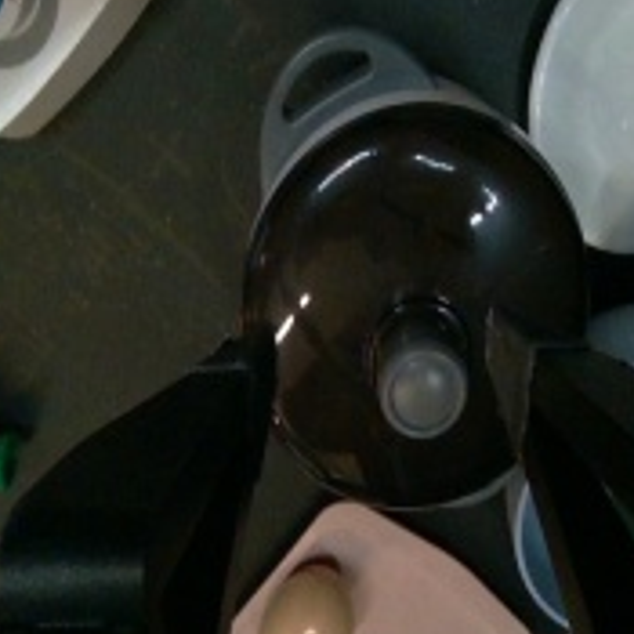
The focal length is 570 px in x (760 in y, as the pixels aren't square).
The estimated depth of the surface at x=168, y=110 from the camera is 22 centimetres.
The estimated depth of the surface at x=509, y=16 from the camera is 20 centimetres.
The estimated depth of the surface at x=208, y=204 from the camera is 24 centimetres.
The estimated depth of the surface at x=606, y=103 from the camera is 21 centimetres.
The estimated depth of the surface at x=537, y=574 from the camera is 27 centimetres.
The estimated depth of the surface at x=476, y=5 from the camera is 20 centimetres.
